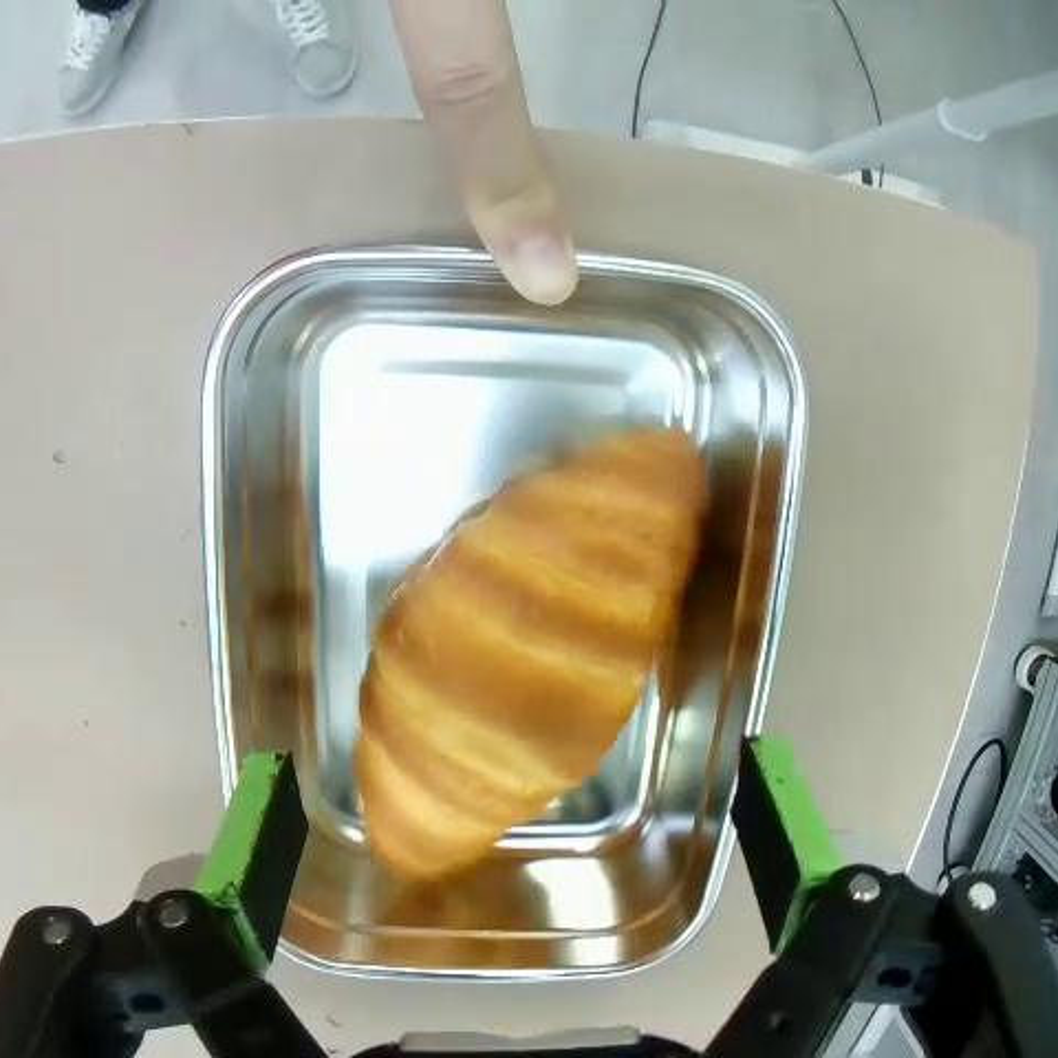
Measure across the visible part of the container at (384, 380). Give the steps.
Real span ≈ 12.6 cm
Edge pixels: (211, 605), (777, 621)
Apparent span = √((777 − 211)² + (621 − 605)²) = 566 px
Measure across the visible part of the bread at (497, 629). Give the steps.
Real span ≈ 6.1 cm
Edge pixels: (405, 575), (633, 709)
Apparent span = √((633 − 405)² + (709 − 575)²) = 264 px
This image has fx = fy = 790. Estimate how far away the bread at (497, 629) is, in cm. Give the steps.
Depth = focal length × real span / apparent span = 790 × 6.1 / 264 = 18.3 cm
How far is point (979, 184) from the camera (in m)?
0.977
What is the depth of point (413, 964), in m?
0.198
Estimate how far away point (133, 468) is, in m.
0.212
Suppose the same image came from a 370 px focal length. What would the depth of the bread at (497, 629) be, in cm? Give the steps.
Depth = focal length × real span / apparent span = 370 × 6.1 / 264 = 8.5 cm
